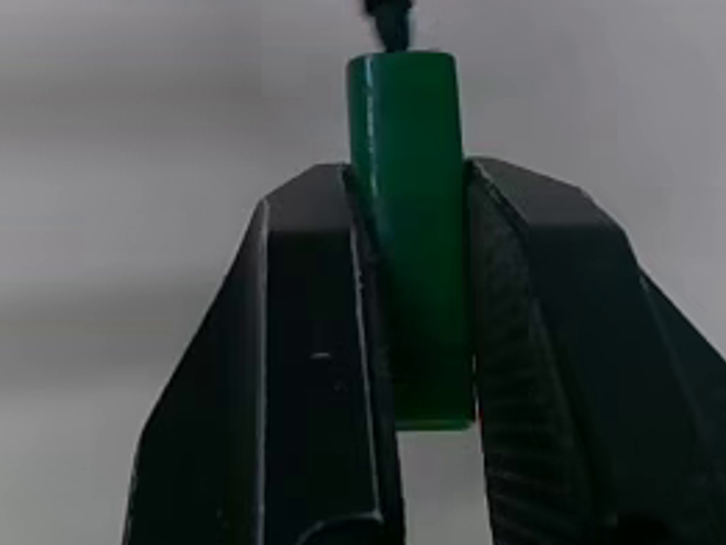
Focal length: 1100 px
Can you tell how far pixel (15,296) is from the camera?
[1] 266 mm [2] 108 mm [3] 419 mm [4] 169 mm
4

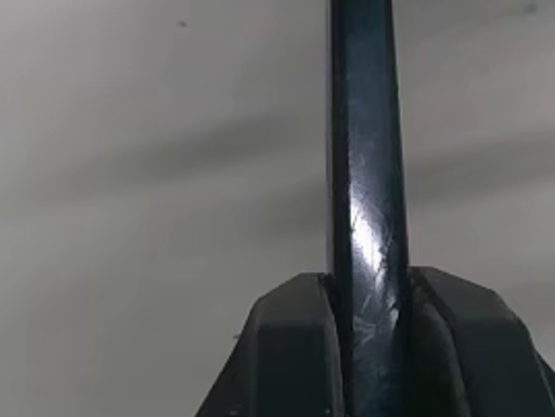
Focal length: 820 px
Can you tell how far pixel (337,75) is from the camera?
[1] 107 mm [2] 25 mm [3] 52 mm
1

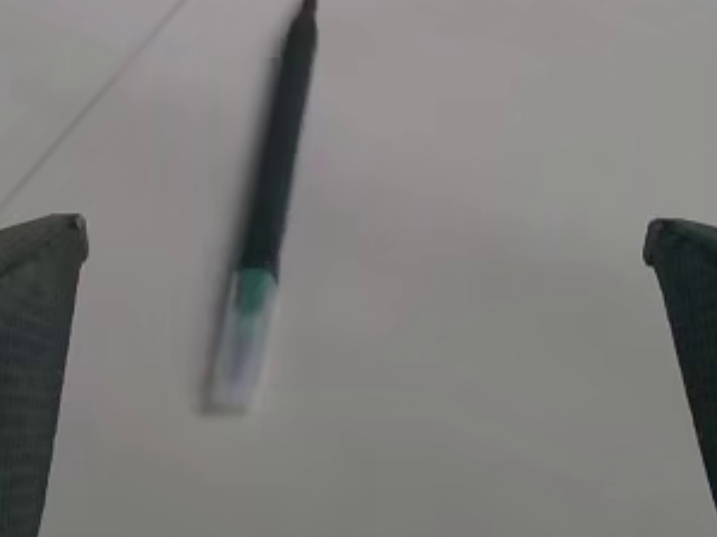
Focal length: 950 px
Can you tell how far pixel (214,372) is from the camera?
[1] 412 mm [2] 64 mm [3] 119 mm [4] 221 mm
4

